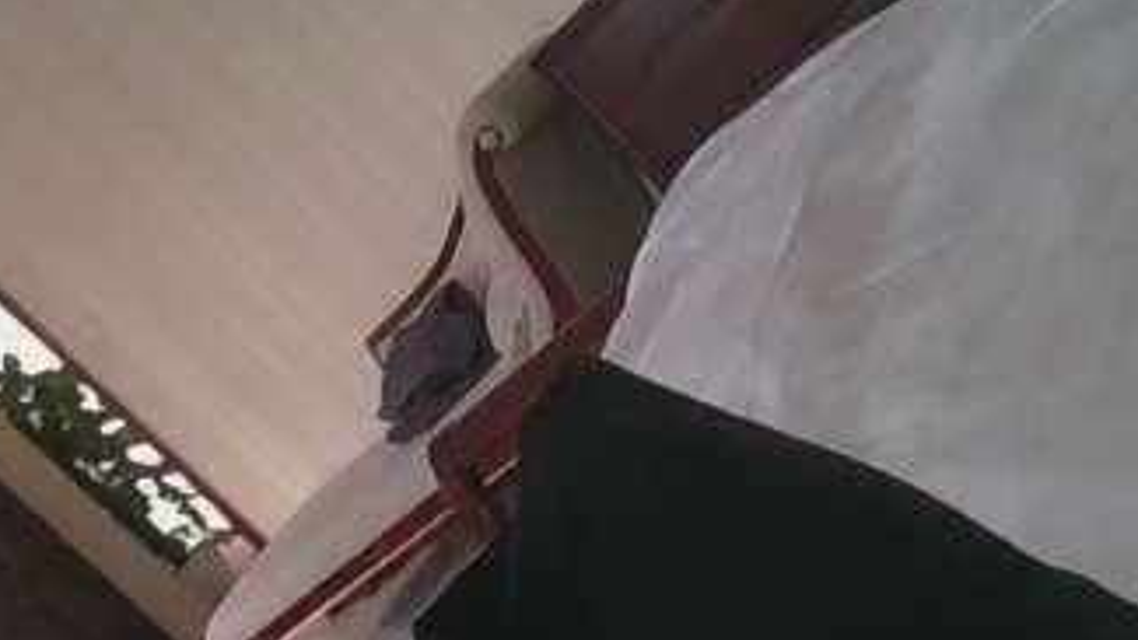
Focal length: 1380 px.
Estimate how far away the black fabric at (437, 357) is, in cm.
377.3
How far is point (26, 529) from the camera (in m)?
5.217
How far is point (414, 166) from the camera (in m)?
3.937
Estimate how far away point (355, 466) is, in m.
4.212
